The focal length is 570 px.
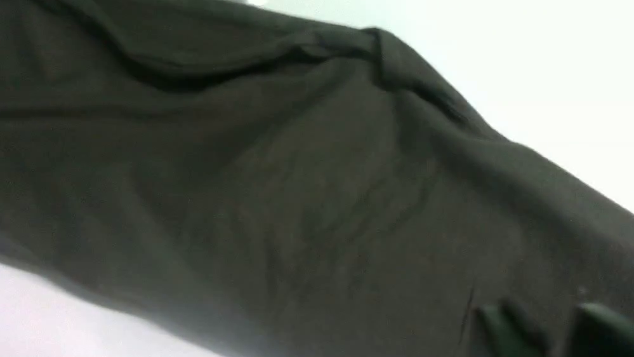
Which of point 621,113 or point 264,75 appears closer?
point 621,113

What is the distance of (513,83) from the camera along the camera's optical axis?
39.1cm

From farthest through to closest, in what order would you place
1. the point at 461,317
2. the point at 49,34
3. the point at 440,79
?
the point at 49,34, the point at 440,79, the point at 461,317

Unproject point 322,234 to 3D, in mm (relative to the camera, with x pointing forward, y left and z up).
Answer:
(377, -4, -37)

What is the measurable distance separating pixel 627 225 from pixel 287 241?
0.690 ft

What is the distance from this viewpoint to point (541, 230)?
36.4cm

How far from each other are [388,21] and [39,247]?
0.945ft

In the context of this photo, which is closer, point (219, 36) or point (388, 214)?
point (388, 214)

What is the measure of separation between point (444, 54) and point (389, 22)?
4.7 centimetres

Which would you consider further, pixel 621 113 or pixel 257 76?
pixel 257 76

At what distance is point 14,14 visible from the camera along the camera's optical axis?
1.549ft

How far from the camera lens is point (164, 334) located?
1.183 feet

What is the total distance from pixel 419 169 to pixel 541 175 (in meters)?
0.078

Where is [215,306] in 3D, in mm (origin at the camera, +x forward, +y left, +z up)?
(363, 64, -81)

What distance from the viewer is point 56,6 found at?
18.37 inches

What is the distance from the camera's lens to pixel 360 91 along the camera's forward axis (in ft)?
1.395

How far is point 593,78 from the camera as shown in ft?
1.266

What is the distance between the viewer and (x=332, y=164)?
40.1 cm

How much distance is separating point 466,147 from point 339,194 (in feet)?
0.301

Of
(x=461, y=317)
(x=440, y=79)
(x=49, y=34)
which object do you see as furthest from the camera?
(x=49, y=34)

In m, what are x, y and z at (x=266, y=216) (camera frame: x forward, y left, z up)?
(0.383, 0.034, -0.026)

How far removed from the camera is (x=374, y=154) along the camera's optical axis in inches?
15.88

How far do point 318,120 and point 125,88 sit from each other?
0.146 meters
